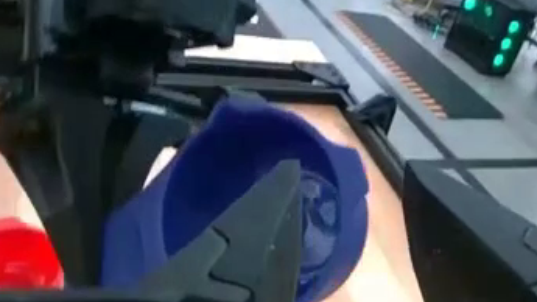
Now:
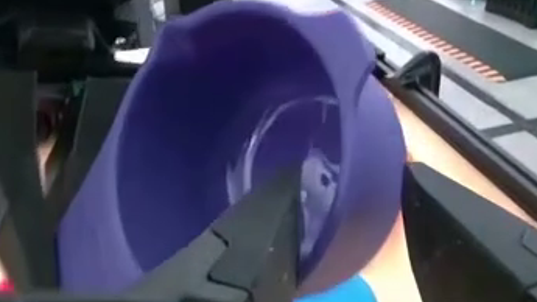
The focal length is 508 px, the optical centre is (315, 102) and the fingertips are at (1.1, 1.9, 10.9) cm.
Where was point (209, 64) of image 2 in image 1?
[244, 134]
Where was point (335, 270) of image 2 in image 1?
[324, 288]
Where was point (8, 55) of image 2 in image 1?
[84, 77]
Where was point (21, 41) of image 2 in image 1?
[101, 75]
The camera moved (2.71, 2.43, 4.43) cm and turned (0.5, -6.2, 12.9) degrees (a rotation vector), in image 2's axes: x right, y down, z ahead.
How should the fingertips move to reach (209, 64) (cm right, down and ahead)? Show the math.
Same point in image 1: (244, 134)
Lens distortion: small
Without the rotation = (244, 134) rotated by (-0.5, 6.2, -12.9) degrees = (308, 147)
Disparity in x = 308 − 209 = 99 px
Pixels from centre = 308 − 315 = -7 px
Depth = (focal length × move right − pixels from centre × move ahead) ÷ disparity = (508 × 2.71 − (-7) × 4.43) ÷ 99 = (1376.68 − (-31.01)) ÷ 99 = 1407.69 ÷ 99 = 14.2 cm
Right of the camera = (x − centre x) × depth ÷ focal length = (209 − 315) × 14.2 ÷ 508 = -3.0 cm
Down from the camera = (y − centre y) × depth ÷ focal length = (64 − 102) × 14.2 ÷ 508 = -1.1 cm
From the fingertips = (right, down, depth) − fingertips = (-3.0, -1.1, 14.2) − (1.1, 1.9, 10.9) = (-4.1, -3.0, 3.3) cm
If I closed now, would that point be between the fingertips? no
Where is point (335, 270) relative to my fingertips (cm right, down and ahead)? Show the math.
Same point in image 1: (324, 288)
Lens distortion: small
Without the rotation = (324, 288) rotated by (-0.5, 6.2, -12.9) degrees = (422, 282)
Disparity in x = 422 − 335 = 87 px
Pixels from centre = 422 − 315 = 107 px
Depth = (focal length × move right − pixels from centre × move ahead) ÷ disparity = (508 × 2.71 − 107 × 4.43) ÷ 87 = (1376.68 − 474.01) ÷ 87 = 902.67 ÷ 87 = 10.4 cm
Right of the camera = (x − centre x) × depth ÷ focal length = (335 − 315) × 10.4 ÷ 508 = 0.4 cm
Down from the camera = (y − centre y) × depth ÷ focal length = (270 − 102) × 10.4 ÷ 508 = 3.4 cm
From the fingertips = (right, down, depth) − fingertips = (0.4, 3.4, 10.4) − (1.1, 1.9, 10.9) = (-0.7, 1.5, -0.5) cm
If I closed now, would that point be between the fingertips? maybe
